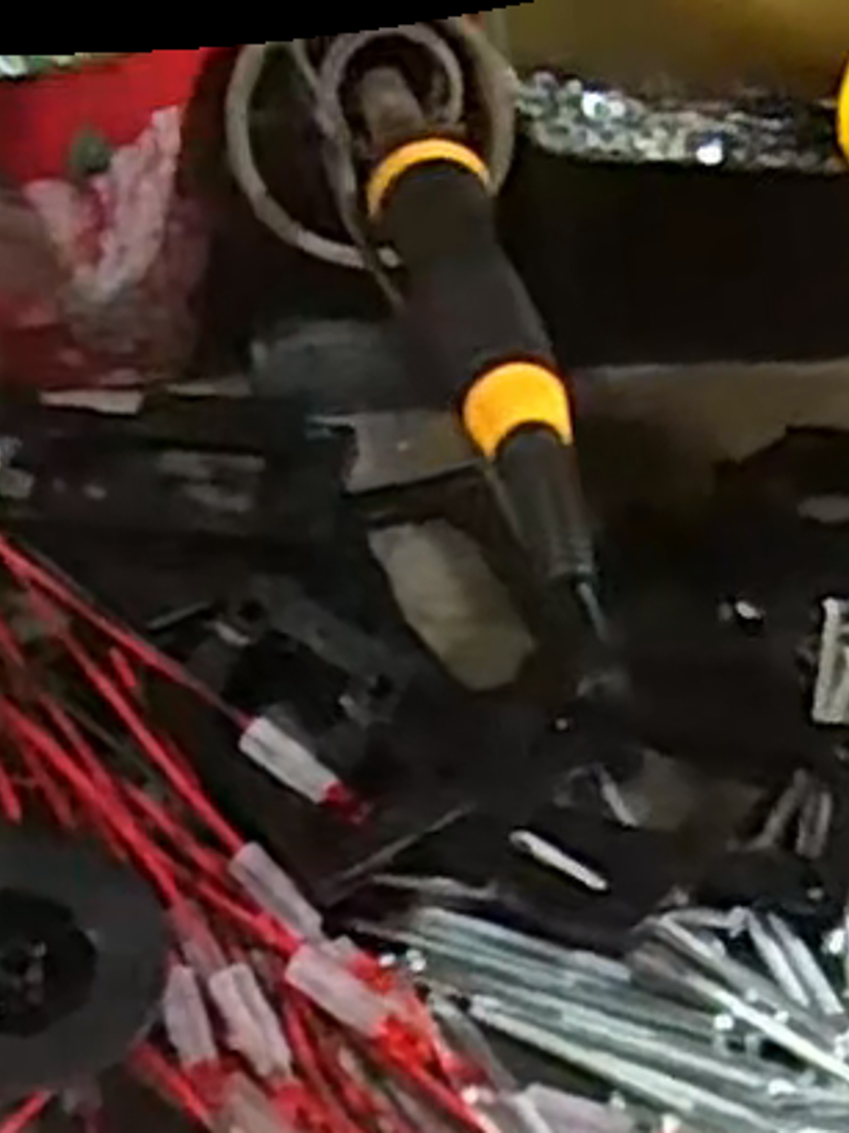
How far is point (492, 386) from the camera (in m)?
0.336
